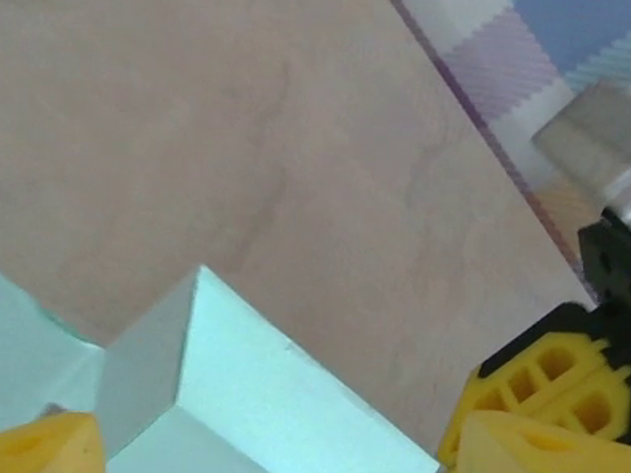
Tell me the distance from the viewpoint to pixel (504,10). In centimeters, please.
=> 63.5 cm
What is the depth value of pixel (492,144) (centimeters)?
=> 68.0 cm
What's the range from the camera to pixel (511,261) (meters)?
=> 0.522 m
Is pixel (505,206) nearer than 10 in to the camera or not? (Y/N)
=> N
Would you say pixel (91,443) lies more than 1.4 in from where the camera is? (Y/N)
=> Y
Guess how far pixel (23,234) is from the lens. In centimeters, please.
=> 22.2 cm
